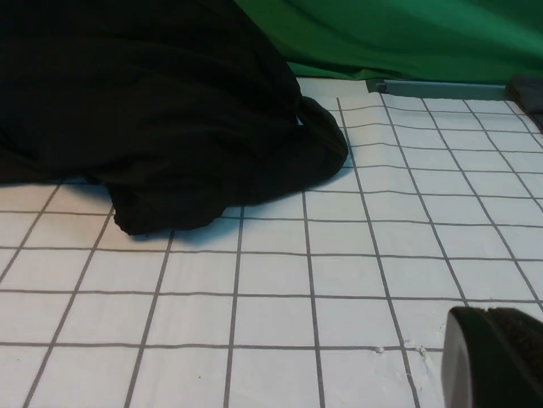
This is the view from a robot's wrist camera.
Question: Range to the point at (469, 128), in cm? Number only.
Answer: 51.3

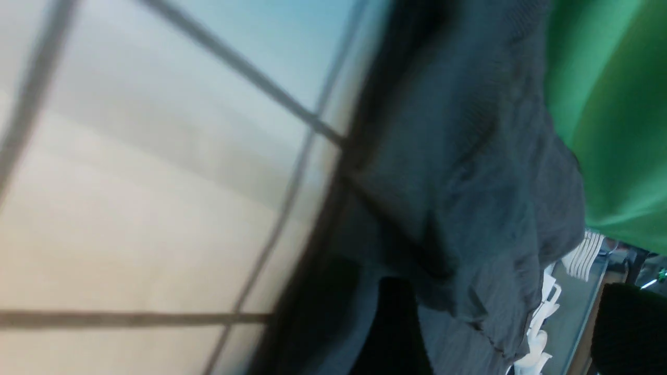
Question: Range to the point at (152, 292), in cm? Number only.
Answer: 7.2

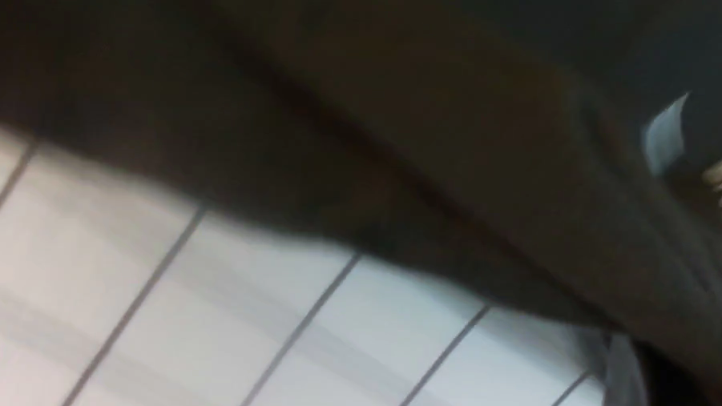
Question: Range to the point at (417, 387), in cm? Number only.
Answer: 25.3

